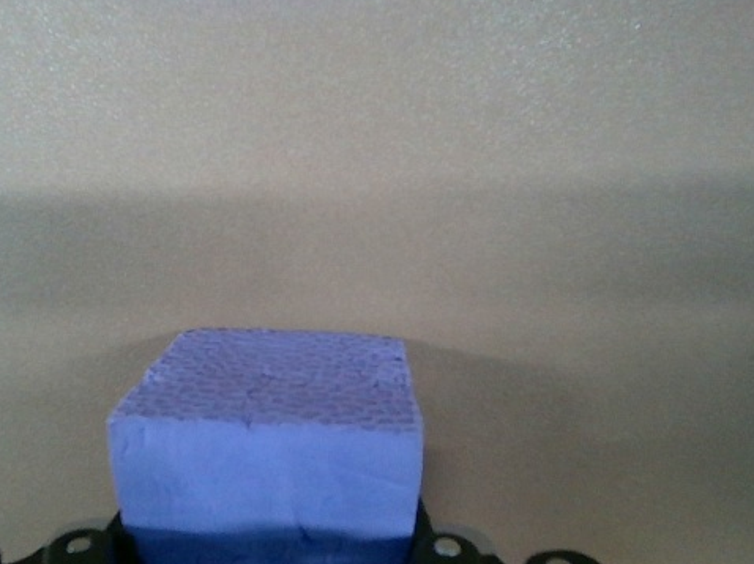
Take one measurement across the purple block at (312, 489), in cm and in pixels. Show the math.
Real size ≈ 5.7 cm
Edge pixels: (117, 489), (418, 489)
Apparent size = 418 − 117 = 301 px
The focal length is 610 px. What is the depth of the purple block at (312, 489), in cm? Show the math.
Depth = focal length × real size / apparent size = 610 × 5.7 / 301 = 11.6 cm
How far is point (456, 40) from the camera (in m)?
0.145
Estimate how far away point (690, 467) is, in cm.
16.8
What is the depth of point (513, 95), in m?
0.147
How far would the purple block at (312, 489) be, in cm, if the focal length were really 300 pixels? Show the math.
Depth = focal length × real size / apparent size = 300 × 5.7 / 301 = 5.7 cm
